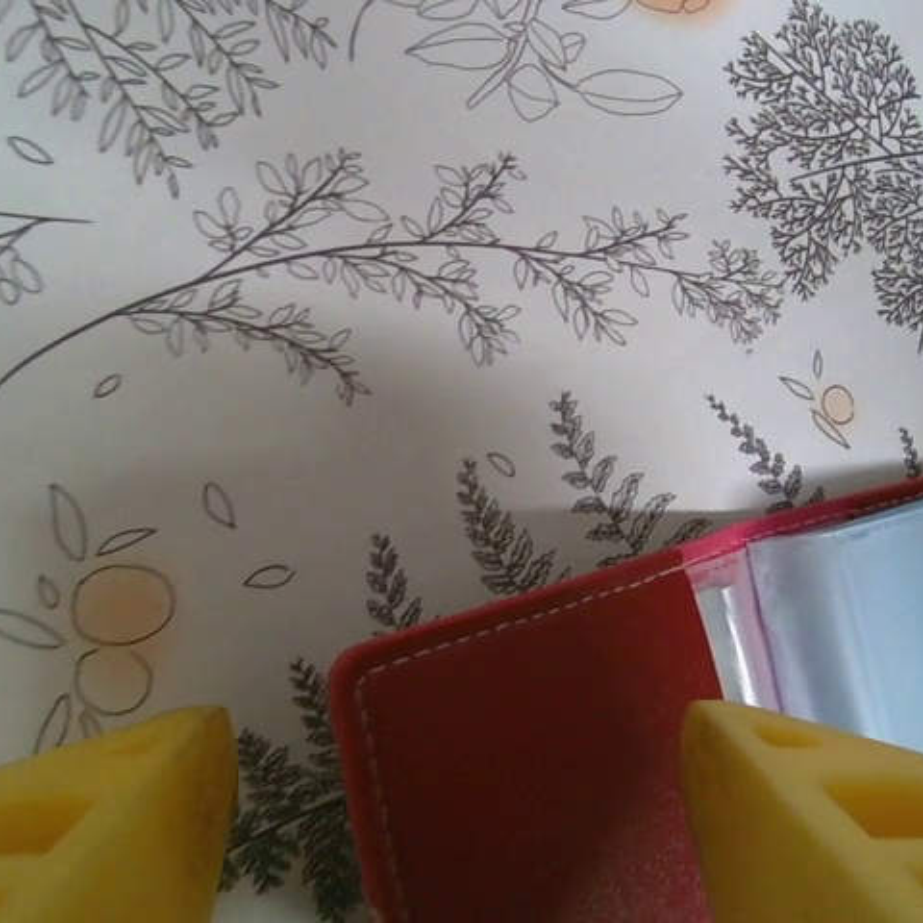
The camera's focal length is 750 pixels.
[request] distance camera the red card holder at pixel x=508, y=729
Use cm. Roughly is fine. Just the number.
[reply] 10
